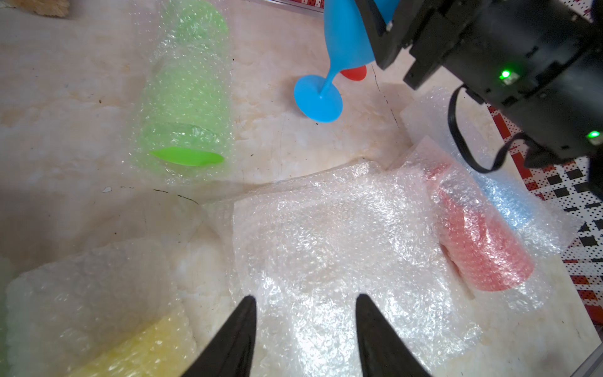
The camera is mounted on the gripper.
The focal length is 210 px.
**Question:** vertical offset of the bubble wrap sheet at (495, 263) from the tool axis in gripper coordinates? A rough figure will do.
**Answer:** You'd move 5 in down.

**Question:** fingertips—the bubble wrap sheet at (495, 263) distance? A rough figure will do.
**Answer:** Close to 12 in.

